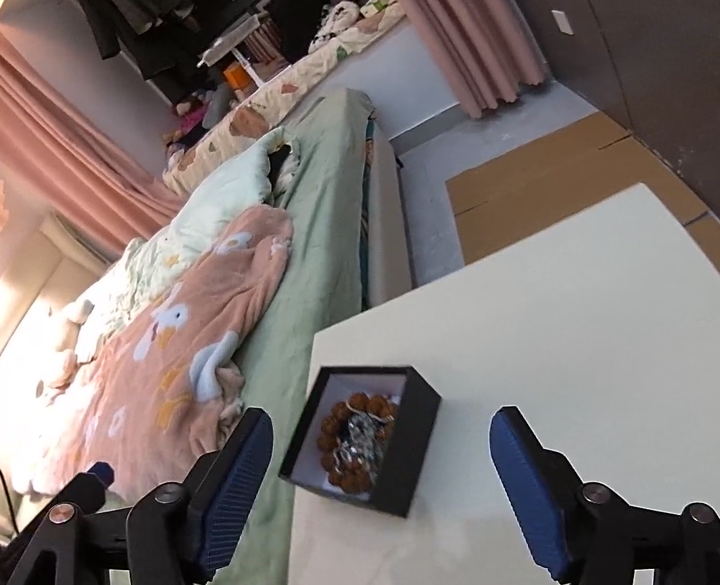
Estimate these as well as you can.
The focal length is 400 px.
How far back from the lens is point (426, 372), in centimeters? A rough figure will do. About 37 cm.
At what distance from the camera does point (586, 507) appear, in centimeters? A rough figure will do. About 6 cm.
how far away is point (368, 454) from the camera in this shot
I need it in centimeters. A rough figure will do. About 31 cm.
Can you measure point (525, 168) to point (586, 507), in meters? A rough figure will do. About 1.31 m.
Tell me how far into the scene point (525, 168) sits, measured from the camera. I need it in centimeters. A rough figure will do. About 118 cm.
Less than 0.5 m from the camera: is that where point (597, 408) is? Yes.
